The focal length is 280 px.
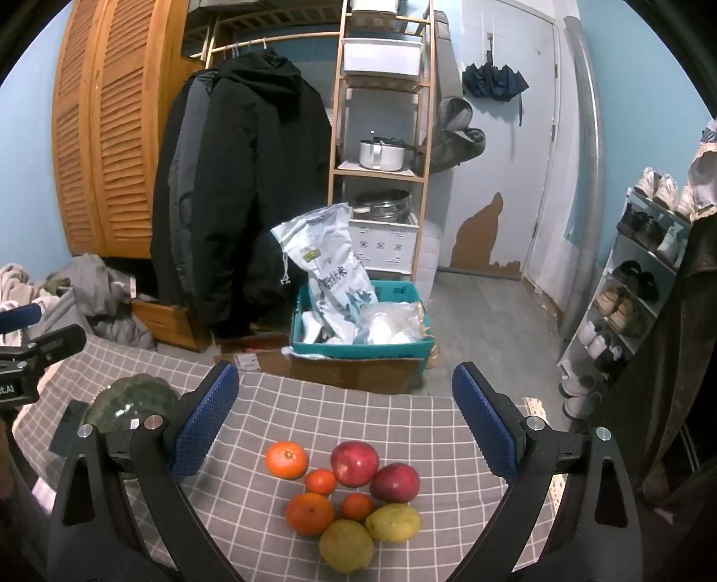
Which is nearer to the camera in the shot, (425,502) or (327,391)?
(425,502)

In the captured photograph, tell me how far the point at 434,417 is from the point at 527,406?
200mm

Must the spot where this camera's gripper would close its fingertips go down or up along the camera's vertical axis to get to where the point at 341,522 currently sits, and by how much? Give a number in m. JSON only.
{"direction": "down", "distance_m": 0.258}

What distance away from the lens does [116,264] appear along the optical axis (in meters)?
0.89

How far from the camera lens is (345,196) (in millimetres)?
1035

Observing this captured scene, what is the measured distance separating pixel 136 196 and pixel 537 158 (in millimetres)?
2042

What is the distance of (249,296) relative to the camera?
79.9 cm

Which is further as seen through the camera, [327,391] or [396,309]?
[396,309]

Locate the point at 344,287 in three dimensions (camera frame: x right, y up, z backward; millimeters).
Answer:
(-6, 7, -730)

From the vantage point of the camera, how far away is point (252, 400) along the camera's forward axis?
0.45 metres

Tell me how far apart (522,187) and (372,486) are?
1.78 metres

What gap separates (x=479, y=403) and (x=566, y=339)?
1.60 metres

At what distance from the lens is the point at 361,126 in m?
0.94

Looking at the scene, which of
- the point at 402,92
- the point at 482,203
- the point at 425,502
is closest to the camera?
the point at 425,502

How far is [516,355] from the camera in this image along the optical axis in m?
1.09

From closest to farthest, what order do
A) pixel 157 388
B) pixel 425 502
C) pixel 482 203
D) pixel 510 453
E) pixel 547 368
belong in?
pixel 510 453 → pixel 425 502 → pixel 157 388 → pixel 547 368 → pixel 482 203

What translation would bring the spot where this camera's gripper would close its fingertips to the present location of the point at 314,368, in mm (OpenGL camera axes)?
(-83, -160, -541)

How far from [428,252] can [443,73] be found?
2.545ft

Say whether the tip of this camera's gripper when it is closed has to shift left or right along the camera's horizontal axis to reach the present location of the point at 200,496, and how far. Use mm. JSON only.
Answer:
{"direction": "left", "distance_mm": 214}

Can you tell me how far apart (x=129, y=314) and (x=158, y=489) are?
1219mm

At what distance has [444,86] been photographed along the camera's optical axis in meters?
0.66

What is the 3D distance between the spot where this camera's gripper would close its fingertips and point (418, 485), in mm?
312

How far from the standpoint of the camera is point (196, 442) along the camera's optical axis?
7.0 centimetres

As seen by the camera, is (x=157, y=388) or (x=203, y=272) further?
(x=203, y=272)

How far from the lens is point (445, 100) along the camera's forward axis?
67.9 centimetres

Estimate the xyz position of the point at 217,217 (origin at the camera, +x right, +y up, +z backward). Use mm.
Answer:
(-311, 173, -597)

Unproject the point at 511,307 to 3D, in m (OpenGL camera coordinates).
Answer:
(0.977, -0.105, -1.435)
